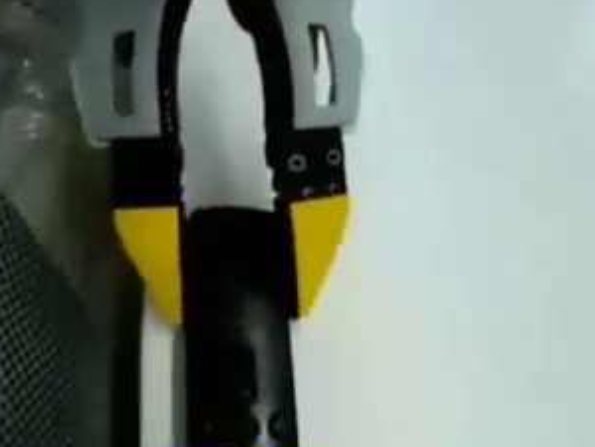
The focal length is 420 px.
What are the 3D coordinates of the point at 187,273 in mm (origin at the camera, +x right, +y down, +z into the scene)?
(-40, 18, 148)

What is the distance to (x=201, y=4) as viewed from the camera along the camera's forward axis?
0.269 meters

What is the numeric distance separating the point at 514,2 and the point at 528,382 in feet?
1.351

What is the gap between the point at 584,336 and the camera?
0.587ft

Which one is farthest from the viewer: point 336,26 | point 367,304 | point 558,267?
point 558,267

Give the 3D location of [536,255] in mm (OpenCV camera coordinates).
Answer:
(130, 15, 199)

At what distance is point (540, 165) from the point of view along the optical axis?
0.778 feet

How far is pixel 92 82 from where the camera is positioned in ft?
0.374

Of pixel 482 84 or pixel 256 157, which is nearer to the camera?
pixel 256 157

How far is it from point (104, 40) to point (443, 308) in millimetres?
167

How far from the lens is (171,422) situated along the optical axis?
0.429 feet

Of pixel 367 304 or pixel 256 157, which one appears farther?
pixel 256 157

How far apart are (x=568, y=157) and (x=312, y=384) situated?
0.237 metres

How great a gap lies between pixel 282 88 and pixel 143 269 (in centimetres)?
7.6

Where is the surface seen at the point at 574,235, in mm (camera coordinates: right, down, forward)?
(168, 4, 213)

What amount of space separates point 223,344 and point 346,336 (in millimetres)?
50

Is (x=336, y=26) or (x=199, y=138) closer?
(x=336, y=26)

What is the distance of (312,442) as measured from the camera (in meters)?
0.138

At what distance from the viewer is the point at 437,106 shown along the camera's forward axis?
9.66 inches

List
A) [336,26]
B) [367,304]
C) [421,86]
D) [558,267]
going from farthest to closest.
[421,86], [558,267], [367,304], [336,26]

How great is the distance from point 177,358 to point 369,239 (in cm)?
9.7

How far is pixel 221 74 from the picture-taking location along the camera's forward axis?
0.754 ft

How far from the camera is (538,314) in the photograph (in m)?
0.181
